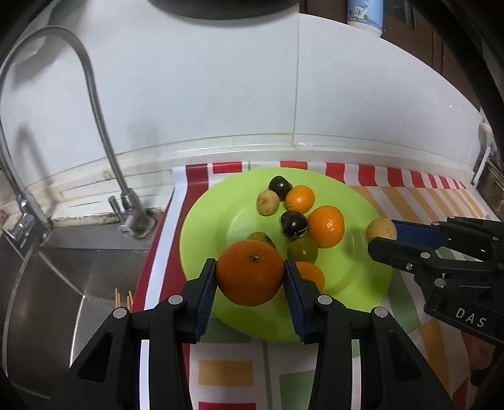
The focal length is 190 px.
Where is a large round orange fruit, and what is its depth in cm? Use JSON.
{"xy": [249, 272], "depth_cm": 9.2}
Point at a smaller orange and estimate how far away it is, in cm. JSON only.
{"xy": [300, 198], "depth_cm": 20.5}
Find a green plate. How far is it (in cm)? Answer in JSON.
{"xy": [224, 215], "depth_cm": 21.3}
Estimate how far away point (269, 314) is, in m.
0.130
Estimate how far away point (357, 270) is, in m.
0.157
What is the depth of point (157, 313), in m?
0.063
